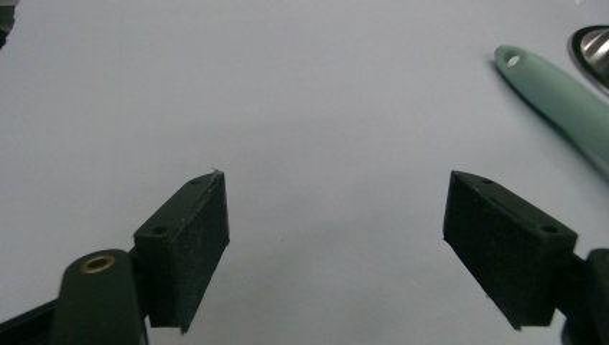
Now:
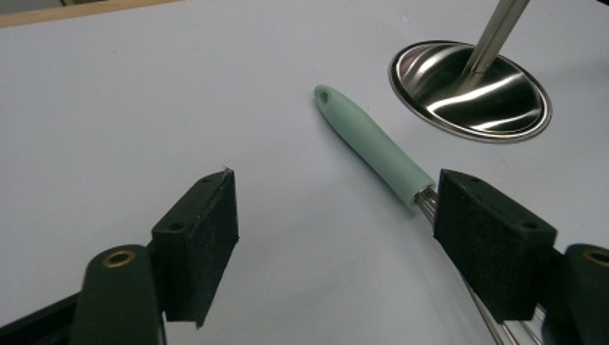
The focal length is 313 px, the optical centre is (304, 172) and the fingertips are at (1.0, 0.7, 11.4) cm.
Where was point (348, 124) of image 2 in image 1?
[546, 87]
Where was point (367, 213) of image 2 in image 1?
[564, 182]
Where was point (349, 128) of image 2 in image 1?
[548, 91]
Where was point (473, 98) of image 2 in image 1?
out of view
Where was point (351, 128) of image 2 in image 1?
[550, 91]
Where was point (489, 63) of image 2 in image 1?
out of view
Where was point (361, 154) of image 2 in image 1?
[558, 121]
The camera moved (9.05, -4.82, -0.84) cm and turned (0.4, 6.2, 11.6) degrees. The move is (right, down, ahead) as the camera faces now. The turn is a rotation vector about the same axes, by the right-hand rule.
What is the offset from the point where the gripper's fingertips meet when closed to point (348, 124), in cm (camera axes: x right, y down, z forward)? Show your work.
Same point in image 1: (546, 87)
Lens distortion: small
Without the rotation = (546, 87) rotated by (-0.4, -6.2, -11.6) degrees = (476, 55)
Disparity in x = 476 − 348 = 128 px
Pixels from centre = 476 − 304 = 172 px
Depth = (focal length × move right − pixels from centre × move ahead) / disparity = (313 × 9.05 − 172 × (-0.84)) / 128 = (2832.65 − (-144.48)) / 128 = 2977.13 / 128 = 23.3 cm
Right of the camera = (x − centre x) × depth / focal length = (348 − 304) × 23.3 / 313 = 3.3 cm
Down from the camera = (y − centre y) × depth / focal length = (124 − 172) × 23.3 / 313 = -3.6 cm
Offset = (right, down, depth) − fingertips = (3.3, -3.6, 23.3) − (1.0, 0.7, 11.4) = (2.3, -4.3, 11.9) cm
Would the fingertips close on that exact spot? no
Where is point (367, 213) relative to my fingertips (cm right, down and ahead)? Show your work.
Same point in image 1: (564, 182)
Lens distortion: small
Without the rotation = (564, 182) rotated by (-0.4, -6.2, -11.6) degrees = (509, 138)
Disparity in x = 509 − 367 = 142 px
Pixels from centre = 509 − 304 = 205 px
Depth = (focal length × move right − pixels from centre × move ahead) / disparity = (313 × 9.05 − 205 × (-0.84)) / 142 = (2832.65 − (-172.2)) / 142 = 3004.85 / 142 = 21.2 cm
Right of the camera = (x − centre x) × depth / focal length = (367 − 304) × 21.2 / 313 = 4.3 cm
Down from the camera = (y − centre y) × depth / focal length = (213 − 172) × 21.2 / 313 = 2.8 cm
Offset = (right, down, depth) − fingertips = (4.3, 2.8, 21.2) − (1.0, 0.7, 11.4) = (3.3, 2.1, 9.8) cm
Would the fingertips close on that exact spot? no
